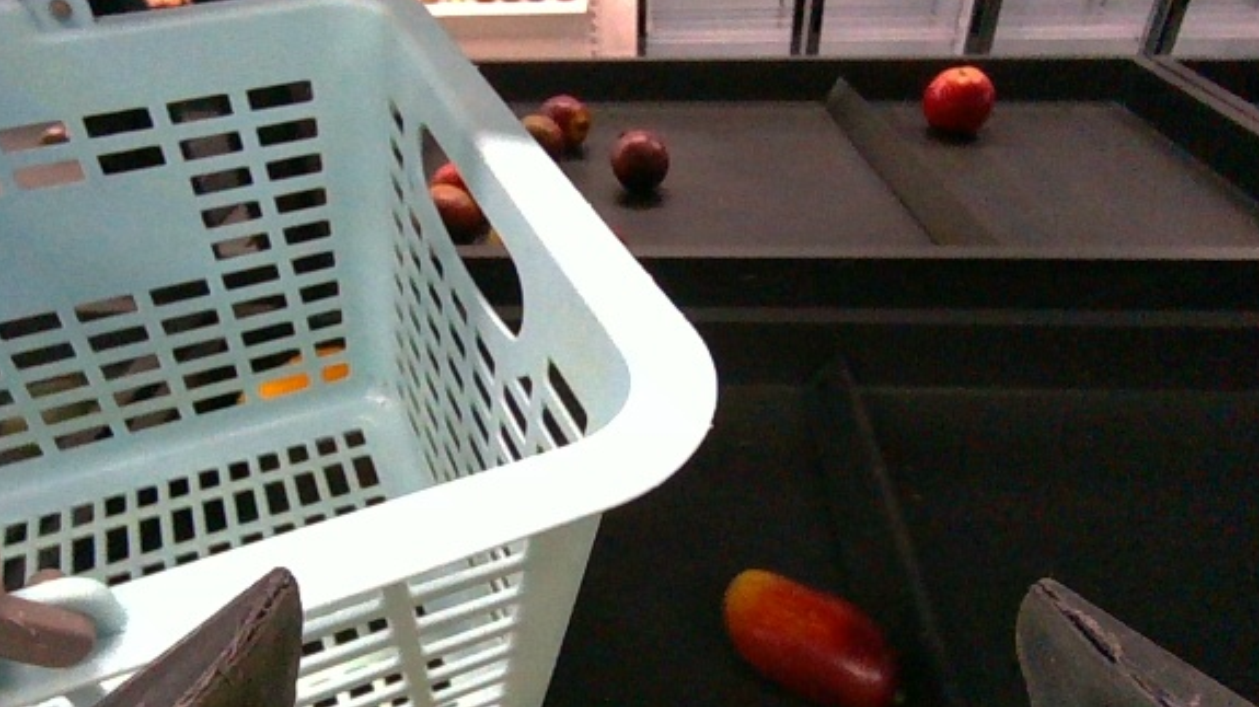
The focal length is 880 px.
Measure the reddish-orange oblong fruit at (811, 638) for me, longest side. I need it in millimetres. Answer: Roughly 112 millimetres.
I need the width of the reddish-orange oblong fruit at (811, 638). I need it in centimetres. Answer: Roughly 6.8 centimetres.
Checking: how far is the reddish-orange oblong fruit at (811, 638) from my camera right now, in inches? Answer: Roughly 21.5 inches.
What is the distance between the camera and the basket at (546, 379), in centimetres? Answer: Roughly 23.8 centimetres.
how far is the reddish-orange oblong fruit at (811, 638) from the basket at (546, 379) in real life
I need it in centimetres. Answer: Roughly 37.6 centimetres.
